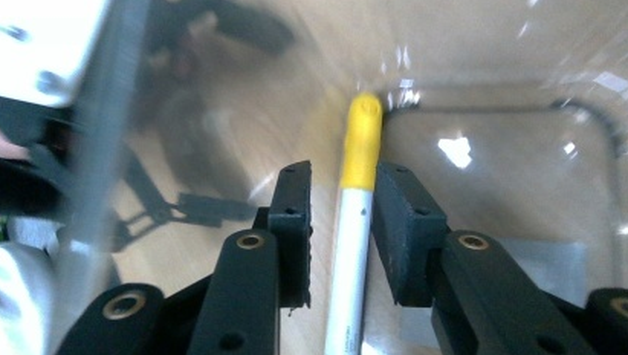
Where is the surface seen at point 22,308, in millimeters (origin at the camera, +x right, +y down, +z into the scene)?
(-212, 95, 237)

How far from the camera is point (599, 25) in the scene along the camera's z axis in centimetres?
14.9

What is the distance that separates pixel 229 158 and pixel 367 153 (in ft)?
0.292

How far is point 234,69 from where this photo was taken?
209 millimetres

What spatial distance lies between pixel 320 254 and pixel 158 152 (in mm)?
128

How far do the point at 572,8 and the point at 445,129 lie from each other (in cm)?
7.7

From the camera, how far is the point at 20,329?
0.772 feet

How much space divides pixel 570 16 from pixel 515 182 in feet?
0.266

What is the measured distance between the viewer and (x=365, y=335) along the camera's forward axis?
0.161 m

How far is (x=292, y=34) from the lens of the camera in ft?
0.651

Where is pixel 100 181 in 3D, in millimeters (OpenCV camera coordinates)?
(-94, 2, 144)

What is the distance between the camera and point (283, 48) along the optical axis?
199 mm

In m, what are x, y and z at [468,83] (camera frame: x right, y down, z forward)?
(0.076, -0.046, 0.163)

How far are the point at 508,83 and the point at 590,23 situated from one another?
4.2 cm

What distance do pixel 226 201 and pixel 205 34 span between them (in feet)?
0.373

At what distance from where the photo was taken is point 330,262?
0.573ft

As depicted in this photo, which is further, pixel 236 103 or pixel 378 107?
pixel 236 103

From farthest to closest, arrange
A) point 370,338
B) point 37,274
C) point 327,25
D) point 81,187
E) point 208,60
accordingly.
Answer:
point 37,274 > point 208,60 > point 327,25 > point 370,338 > point 81,187

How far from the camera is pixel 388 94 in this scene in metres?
0.175

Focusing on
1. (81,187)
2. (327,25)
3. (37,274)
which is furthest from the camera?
(37,274)

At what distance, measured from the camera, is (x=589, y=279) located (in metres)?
0.139

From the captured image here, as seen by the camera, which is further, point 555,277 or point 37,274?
point 37,274
